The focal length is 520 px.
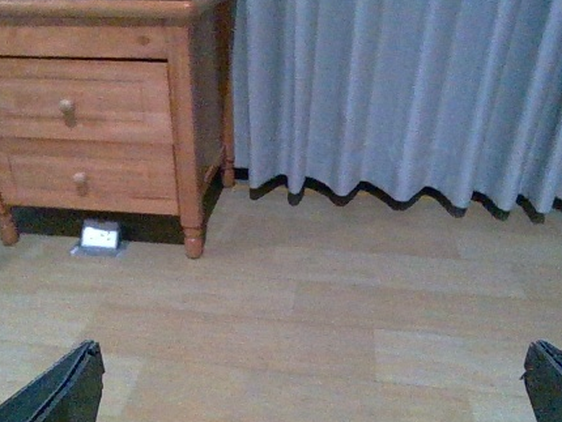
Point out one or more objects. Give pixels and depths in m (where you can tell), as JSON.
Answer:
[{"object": "nightstand", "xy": [79, 3]}, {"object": "drawer", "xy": [69, 101], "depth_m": 0.904}]

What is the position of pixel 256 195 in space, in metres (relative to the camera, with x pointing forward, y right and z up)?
(1.345, -0.063, 0.039)

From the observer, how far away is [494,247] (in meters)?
1.158

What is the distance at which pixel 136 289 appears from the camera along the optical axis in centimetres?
100.2

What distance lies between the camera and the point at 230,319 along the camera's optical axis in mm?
939

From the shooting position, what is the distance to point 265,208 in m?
1.288

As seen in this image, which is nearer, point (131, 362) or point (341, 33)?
point (131, 362)

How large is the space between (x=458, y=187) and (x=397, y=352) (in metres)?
0.452

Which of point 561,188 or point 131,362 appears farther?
point 561,188

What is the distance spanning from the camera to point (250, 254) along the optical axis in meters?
1.121

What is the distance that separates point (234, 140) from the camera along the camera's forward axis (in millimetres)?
1214

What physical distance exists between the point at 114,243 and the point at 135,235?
65mm

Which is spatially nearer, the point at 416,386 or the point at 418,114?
the point at 416,386

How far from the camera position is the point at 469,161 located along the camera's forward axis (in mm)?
1113

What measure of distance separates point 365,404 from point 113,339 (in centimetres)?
43.7

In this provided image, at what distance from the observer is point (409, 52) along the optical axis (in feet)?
3.396

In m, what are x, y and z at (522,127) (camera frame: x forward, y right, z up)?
(1.067, 0.485, 0.167)

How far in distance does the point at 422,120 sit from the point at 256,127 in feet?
1.142
